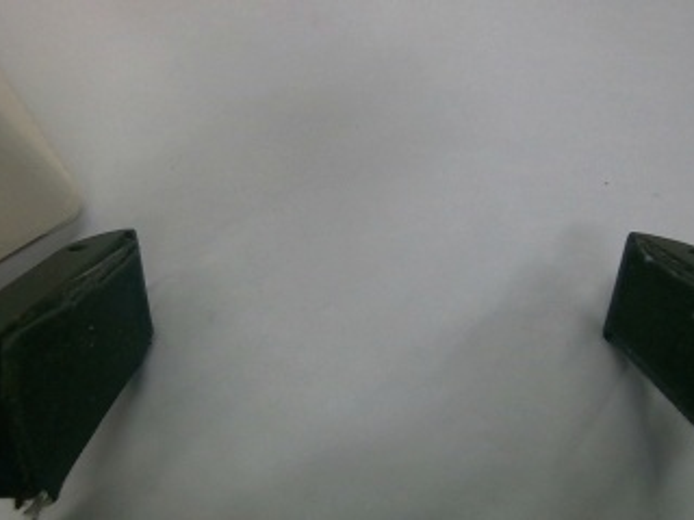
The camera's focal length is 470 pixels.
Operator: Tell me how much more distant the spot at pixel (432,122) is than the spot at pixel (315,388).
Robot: ~0.027 m.
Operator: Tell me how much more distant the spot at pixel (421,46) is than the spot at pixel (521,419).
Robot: ~0.039 m.
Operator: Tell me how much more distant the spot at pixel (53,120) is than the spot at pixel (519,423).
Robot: ~0.024 m.
